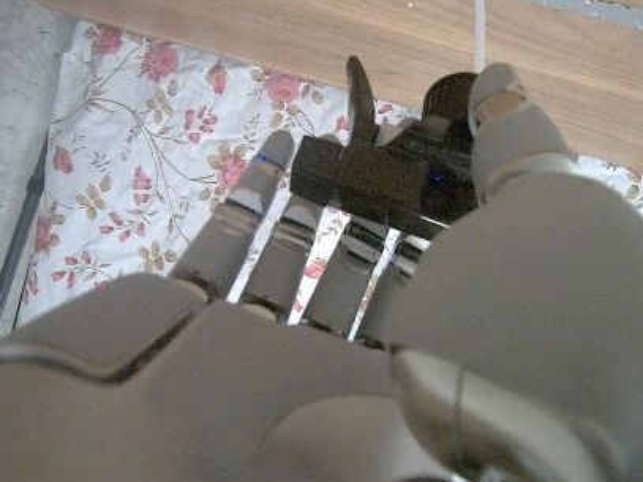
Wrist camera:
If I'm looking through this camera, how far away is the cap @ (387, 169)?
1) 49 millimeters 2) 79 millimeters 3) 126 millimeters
3) 126 millimeters

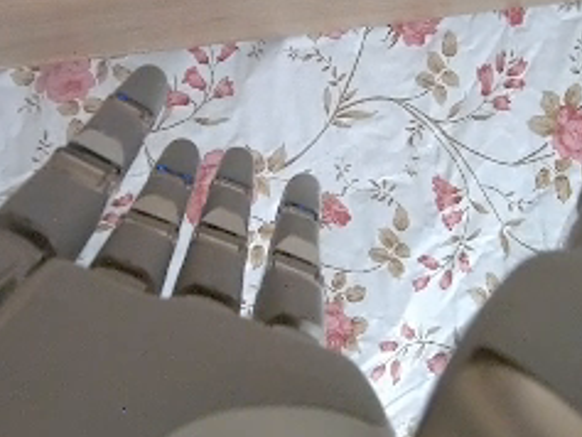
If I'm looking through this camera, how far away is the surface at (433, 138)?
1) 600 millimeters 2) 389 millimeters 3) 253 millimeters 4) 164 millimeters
1) 600 millimeters

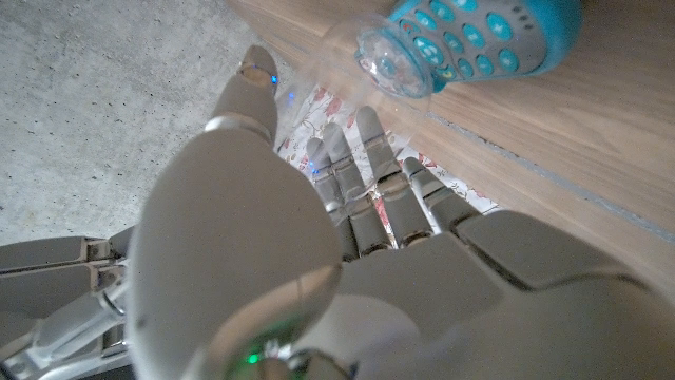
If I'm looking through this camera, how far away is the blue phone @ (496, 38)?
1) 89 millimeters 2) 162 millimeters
1) 89 millimeters

